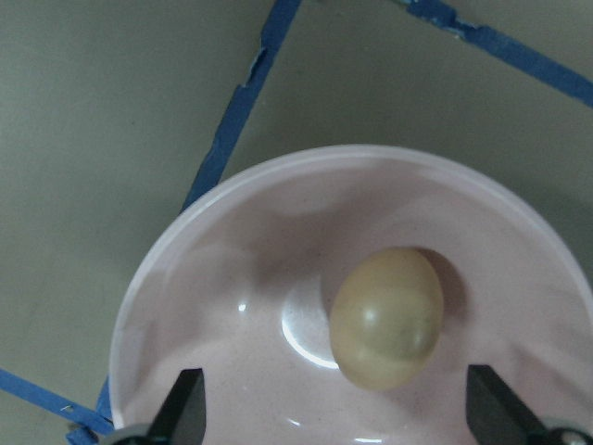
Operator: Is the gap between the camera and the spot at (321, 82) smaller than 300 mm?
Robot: Yes
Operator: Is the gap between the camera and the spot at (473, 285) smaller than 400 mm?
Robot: Yes
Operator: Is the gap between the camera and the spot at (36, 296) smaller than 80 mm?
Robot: No
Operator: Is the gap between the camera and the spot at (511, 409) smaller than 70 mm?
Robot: No
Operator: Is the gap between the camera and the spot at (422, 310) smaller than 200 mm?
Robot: Yes
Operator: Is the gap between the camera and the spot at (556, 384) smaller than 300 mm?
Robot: Yes
